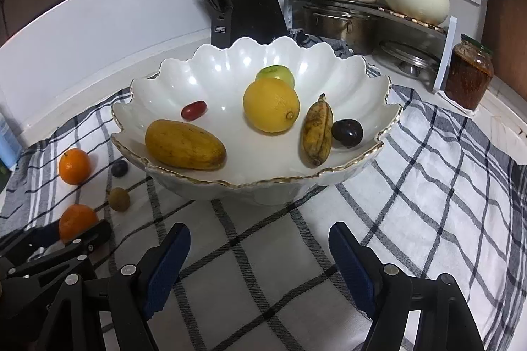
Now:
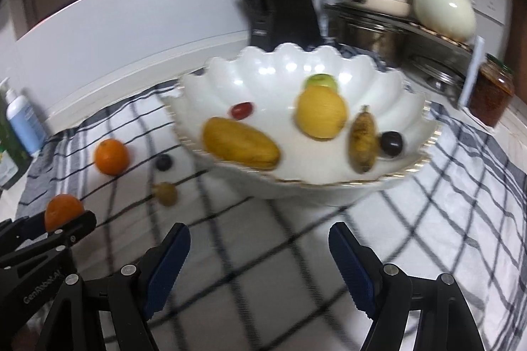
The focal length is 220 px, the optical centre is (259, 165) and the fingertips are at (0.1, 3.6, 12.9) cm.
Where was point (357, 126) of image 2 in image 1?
[310, 117]
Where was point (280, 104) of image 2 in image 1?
[235, 100]
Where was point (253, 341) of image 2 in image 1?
[198, 345]
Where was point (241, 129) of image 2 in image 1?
[181, 131]
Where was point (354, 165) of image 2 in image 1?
[304, 159]
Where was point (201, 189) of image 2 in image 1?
[150, 193]
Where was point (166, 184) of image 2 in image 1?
[119, 190]
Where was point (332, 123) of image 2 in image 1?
[281, 116]
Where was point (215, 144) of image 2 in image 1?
[158, 147]
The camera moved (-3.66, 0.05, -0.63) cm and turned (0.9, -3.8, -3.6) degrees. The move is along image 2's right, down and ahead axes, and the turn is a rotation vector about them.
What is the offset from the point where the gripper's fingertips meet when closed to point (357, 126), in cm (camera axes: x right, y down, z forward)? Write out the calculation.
Same point in image 1: (310, 117)
Lens distortion: too large to triangulate
Depth by eye ≈ 20.7 cm
Right of the camera ≈ 10.1 cm
Down from the camera ≈ -4.0 cm
From the fingertips = (right, down, depth) - fingertips = (10.1, -4.0, 20.7) - (0.1, 3.6, 12.9) = (10.0, -7.6, 7.8) cm
Between the fingers? no
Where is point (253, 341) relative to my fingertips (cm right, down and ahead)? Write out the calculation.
Same point in image 1: (198, 345)
Lens distortion: too large to triangulate
Depth by eye ≈ 11.0 cm
Right of the camera ≈ -0.4 cm
Down from the camera ≈ 11.6 cm
From the fingertips = (right, down, depth) - fingertips = (-0.4, 11.6, 11.0) - (0.1, 3.6, 12.9) = (-0.5, 8.0, -1.9) cm
Between the fingers? no
